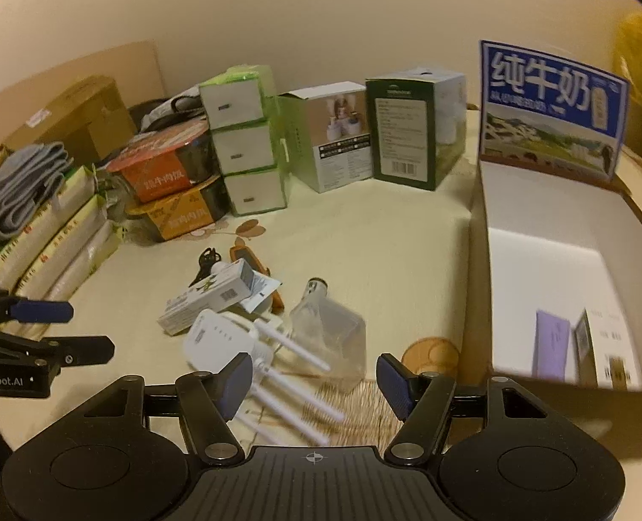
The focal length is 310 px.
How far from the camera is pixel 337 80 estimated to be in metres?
1.079

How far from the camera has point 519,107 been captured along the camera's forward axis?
13.34 inches

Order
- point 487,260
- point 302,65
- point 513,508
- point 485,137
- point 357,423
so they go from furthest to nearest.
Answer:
1. point 302,65
2. point 485,137
3. point 357,423
4. point 487,260
5. point 513,508

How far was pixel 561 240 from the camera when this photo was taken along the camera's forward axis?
38.8cm

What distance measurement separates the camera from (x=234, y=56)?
1.075m

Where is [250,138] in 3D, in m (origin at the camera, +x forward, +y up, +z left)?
(0.474, 0.197, 0.111)

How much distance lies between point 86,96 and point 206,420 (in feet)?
3.355

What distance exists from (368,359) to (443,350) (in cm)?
7.6

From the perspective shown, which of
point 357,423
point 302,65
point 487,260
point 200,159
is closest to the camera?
point 487,260

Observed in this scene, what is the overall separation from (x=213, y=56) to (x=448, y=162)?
1.089 m

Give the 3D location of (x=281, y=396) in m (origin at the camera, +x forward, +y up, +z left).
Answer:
(0.272, -0.125, 0.036)

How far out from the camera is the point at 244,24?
3.210 ft

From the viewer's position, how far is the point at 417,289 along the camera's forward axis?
1.180 feet

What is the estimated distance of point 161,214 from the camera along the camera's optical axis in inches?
19.52

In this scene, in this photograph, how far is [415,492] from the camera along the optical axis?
0.140 feet

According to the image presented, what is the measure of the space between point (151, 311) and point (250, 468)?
408mm

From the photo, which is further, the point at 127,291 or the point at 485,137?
the point at 127,291

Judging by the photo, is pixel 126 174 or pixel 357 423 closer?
pixel 357 423

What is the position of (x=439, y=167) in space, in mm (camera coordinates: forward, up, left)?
(538, 173, -216)

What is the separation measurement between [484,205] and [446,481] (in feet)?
0.928

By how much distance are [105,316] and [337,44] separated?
1.136 m

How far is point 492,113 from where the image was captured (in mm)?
369

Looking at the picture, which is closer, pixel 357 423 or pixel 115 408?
pixel 115 408
